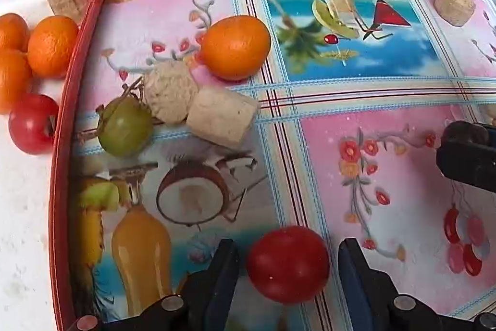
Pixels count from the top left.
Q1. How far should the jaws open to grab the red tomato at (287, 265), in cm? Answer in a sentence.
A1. Measured across, the red tomato at (287, 265) comes to 3.1 cm.

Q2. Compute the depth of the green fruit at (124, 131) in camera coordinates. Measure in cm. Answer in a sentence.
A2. From the lens, the green fruit at (124, 131) is about 11.0 cm away.

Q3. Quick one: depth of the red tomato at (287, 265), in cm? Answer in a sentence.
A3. The distance from the camera to the red tomato at (287, 265) is 10.4 cm.

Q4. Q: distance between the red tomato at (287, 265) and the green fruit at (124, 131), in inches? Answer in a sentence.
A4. From the red tomato at (287, 265) to the green fruit at (124, 131) it is 3.4 in.

